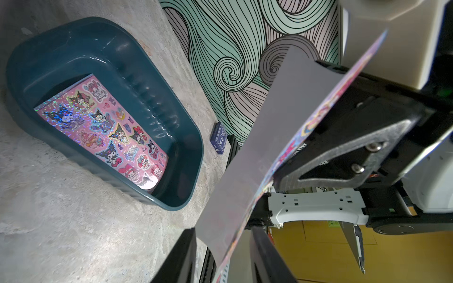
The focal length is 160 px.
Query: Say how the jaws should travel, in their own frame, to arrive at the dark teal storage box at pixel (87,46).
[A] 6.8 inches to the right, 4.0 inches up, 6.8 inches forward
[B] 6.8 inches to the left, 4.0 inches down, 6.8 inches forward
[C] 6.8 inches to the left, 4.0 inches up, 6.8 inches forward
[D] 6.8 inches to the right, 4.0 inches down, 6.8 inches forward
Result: C
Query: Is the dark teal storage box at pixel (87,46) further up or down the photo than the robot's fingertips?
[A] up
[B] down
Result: A
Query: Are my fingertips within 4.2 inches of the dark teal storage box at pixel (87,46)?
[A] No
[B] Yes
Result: A
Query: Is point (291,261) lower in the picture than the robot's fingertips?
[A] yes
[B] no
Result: A
